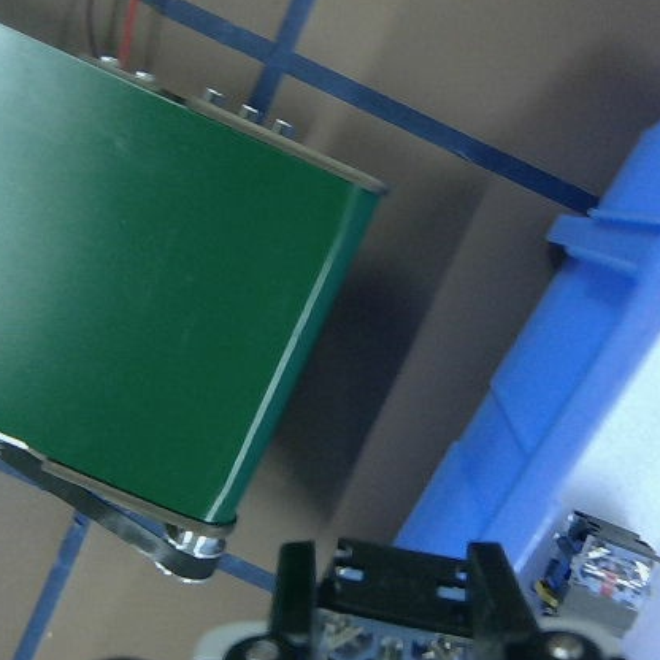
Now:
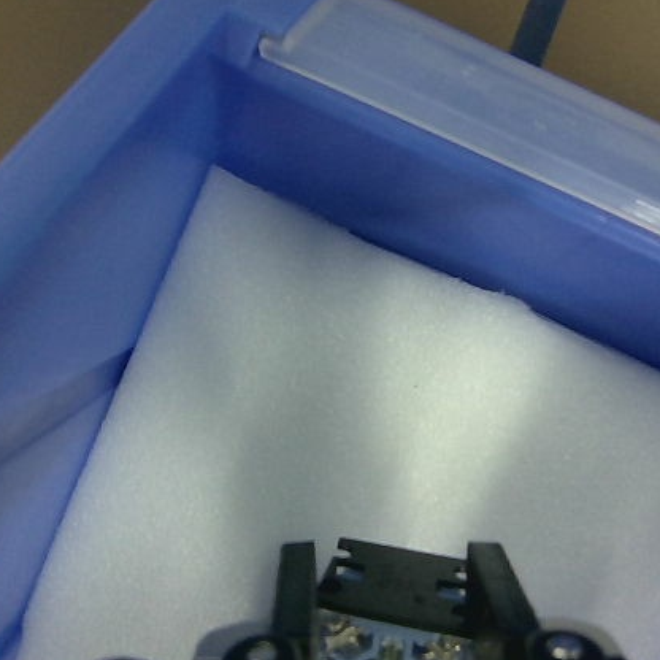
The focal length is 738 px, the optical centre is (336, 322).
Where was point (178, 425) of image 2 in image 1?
hidden
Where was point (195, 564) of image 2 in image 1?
hidden
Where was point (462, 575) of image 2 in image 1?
on the gripper
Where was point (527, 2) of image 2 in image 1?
out of view
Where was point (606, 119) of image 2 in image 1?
out of view
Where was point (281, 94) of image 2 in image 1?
out of view
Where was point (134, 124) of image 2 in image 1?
out of view
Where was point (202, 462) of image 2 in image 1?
hidden
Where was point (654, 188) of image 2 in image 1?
out of view
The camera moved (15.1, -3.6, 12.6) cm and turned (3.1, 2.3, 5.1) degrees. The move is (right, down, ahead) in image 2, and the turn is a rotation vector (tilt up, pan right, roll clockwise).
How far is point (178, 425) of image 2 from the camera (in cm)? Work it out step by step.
Match in image 1: hidden, so can't triangulate
Depth ≈ 19.4 cm
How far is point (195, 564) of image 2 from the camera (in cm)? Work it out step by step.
Match in image 1: hidden, so can't triangulate
Depth ≈ 19.9 cm
